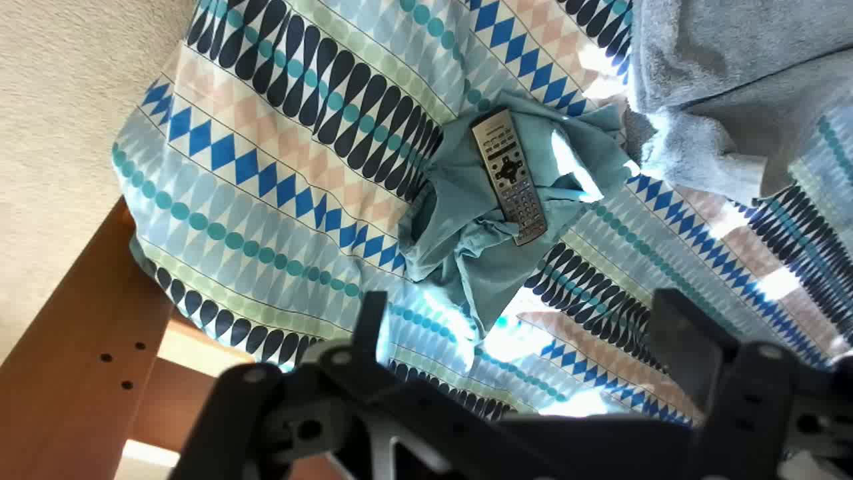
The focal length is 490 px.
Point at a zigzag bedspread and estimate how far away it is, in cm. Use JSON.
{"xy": [267, 193], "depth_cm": 50.9}
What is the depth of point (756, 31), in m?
0.60
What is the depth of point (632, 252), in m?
0.78
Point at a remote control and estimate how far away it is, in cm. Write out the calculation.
Location: (510, 176)
Edges: (488, 114), (530, 242)
Size in pixels = sqrt((530 - 488)**2 + (242 - 114)**2) = 135 px
True size ~ 18.1 cm
Depth = focal length * true size / size in pixels = 490 * 18.1 / 135 = 65.7 cm
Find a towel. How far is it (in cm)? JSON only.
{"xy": [740, 87], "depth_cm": 64.1}
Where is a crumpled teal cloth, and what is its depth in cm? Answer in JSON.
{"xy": [497, 273], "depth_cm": 67.1}
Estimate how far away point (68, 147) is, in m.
1.05
